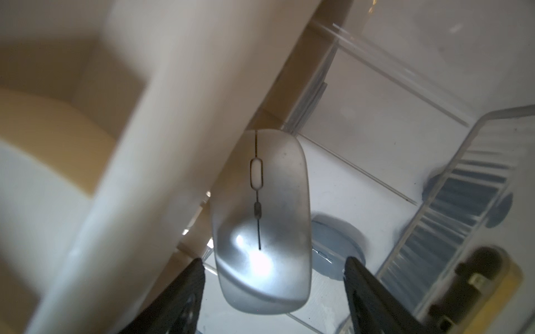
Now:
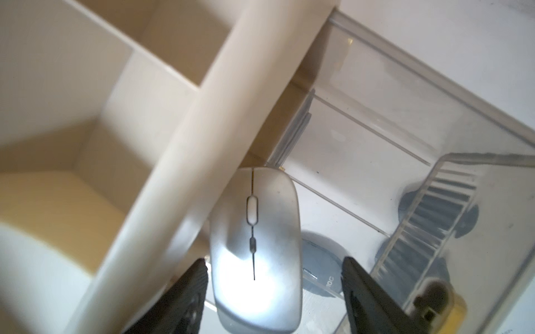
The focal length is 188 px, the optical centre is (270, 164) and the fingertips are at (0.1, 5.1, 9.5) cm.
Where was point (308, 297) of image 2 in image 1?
[318, 280]
